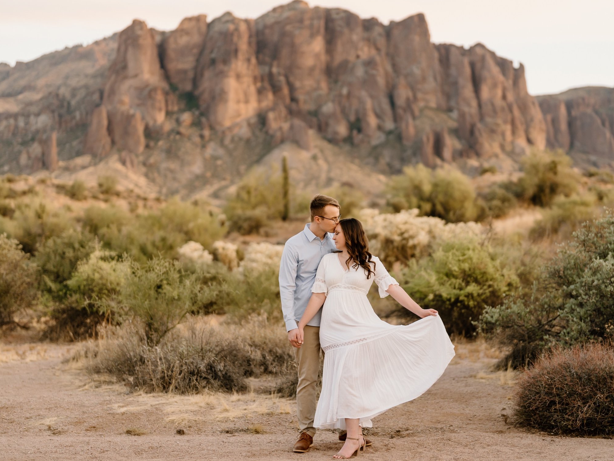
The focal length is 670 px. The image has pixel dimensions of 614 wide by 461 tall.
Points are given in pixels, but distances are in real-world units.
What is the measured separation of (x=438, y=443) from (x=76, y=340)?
32.8 ft

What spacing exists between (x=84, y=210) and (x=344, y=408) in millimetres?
27730

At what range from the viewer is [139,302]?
10.6 metres

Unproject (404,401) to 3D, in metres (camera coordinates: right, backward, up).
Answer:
(0.78, -5.30, -1.36)

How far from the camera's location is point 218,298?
14.9 meters

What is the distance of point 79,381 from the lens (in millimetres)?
9393

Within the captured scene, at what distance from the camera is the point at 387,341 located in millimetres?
5426

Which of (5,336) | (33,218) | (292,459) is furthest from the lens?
(33,218)

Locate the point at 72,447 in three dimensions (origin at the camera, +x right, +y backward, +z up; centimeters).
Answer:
(-197, -565, -182)

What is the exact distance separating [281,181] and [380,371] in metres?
32.5

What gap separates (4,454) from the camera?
528 cm

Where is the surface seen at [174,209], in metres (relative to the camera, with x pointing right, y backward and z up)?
(-5.34, -27.03, 0.85)

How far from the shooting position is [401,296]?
5.49 m

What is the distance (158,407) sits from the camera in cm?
764

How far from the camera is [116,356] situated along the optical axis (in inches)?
378

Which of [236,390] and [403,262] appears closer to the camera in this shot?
[236,390]

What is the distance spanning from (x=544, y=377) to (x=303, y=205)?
3068cm

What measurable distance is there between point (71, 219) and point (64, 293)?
491 inches

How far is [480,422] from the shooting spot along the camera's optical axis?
264 inches

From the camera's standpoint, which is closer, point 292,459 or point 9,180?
point 292,459

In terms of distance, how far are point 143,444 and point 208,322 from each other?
4835mm

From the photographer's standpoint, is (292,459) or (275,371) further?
(275,371)

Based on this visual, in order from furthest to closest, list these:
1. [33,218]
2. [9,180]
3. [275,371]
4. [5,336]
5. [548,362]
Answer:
[9,180] → [33,218] → [5,336] → [275,371] → [548,362]
